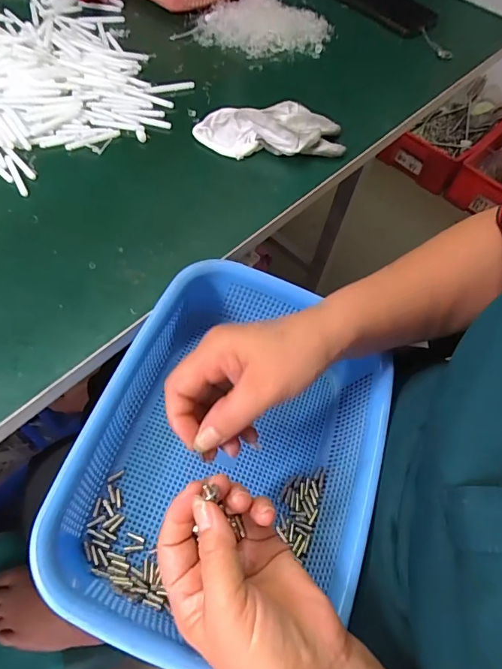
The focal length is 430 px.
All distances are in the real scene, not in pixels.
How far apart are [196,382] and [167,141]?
1.032 feet

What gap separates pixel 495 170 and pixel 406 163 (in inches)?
13.07

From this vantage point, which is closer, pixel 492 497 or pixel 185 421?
pixel 492 497

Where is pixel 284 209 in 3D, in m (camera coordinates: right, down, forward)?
(0.032, -0.120, 0.422)

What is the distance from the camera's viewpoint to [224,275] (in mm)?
387

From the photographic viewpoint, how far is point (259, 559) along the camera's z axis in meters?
0.269

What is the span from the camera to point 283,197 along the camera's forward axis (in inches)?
17.11

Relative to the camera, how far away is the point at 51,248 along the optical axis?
38.4 centimetres

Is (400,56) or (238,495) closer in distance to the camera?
(238,495)

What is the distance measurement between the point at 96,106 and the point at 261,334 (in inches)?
14.34

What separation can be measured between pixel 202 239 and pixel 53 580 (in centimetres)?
29.5

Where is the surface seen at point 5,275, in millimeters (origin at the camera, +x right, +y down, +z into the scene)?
(-211, -50, 364)

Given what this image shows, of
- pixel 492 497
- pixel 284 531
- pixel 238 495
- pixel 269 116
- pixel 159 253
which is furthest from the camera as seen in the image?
pixel 269 116

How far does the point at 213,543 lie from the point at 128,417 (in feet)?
0.525

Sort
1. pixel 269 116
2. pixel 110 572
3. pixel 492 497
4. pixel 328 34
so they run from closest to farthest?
pixel 492 497 → pixel 110 572 → pixel 269 116 → pixel 328 34

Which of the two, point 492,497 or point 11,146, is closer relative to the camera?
point 492,497

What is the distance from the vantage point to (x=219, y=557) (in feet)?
0.756

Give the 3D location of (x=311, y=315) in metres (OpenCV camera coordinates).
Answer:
(0.040, -0.012, 0.292)

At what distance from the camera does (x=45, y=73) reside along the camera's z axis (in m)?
0.481

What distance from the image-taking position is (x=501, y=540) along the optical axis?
16.7cm

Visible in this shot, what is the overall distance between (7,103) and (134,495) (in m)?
0.433

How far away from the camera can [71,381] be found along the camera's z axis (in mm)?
328

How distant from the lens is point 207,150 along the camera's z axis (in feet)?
1.519
